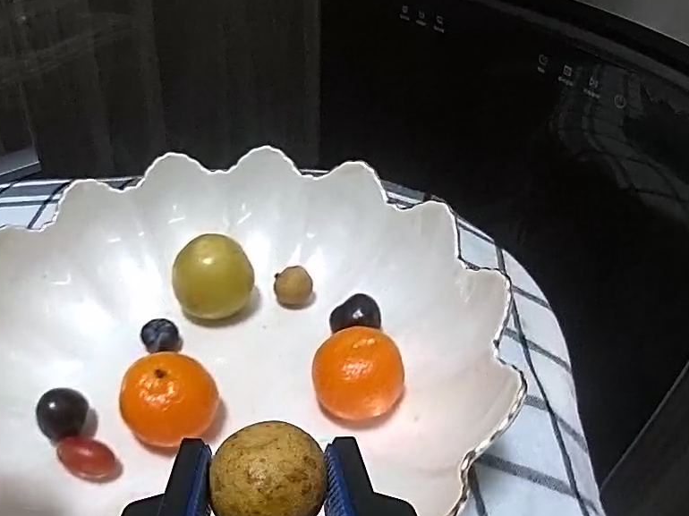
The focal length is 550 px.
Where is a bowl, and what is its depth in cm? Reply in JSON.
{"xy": [474, 272], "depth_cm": 26.0}
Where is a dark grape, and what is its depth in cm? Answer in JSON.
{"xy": [63, 412], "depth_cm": 25.3}
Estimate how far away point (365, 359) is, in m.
0.251
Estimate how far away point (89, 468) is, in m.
0.241
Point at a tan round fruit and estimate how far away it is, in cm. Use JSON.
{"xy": [268, 479], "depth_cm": 10.7}
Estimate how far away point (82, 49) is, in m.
0.612
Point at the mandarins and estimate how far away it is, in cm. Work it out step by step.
Pixel: (167, 401)
Opposite edges: (122, 418), (213, 378)
Size in pixels = sqrt((213 - 122)**2 + (418 - 378)**2) = 99 px
Physical size ~ 4.7 cm
Depth = focal length * physical size / size in pixels = 550 * 4.7 / 99 = 26.1 cm
